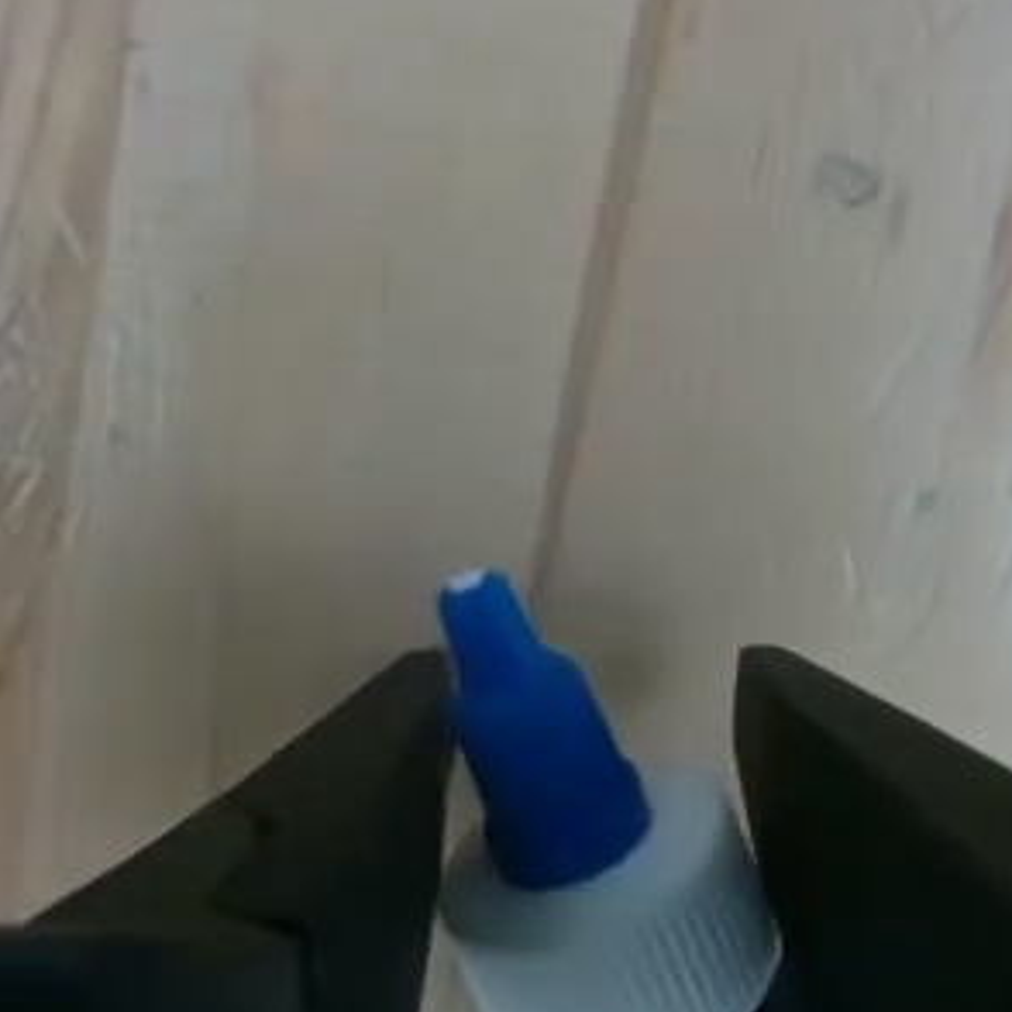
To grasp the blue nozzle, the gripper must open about 1.2 centimeters.
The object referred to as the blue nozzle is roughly 2.6 centimeters long.
